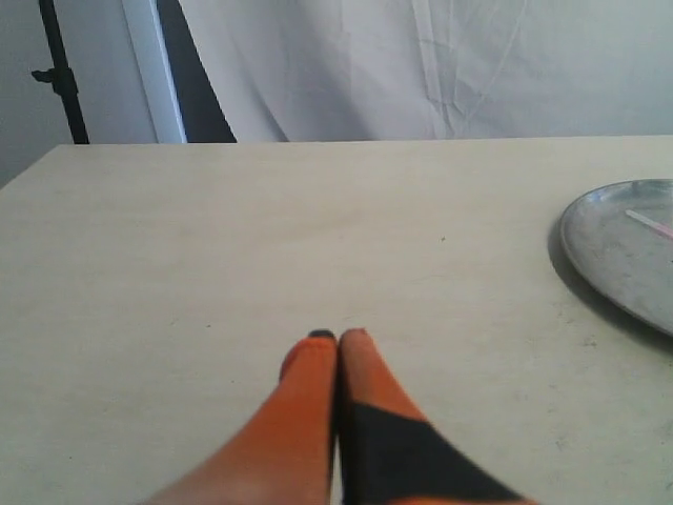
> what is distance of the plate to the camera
44 cm.
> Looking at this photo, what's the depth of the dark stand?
68 cm.
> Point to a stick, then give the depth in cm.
<650, 223>, 48 cm
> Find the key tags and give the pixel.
No key tags in view, so I can't say.
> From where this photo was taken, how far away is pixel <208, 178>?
58 cm.
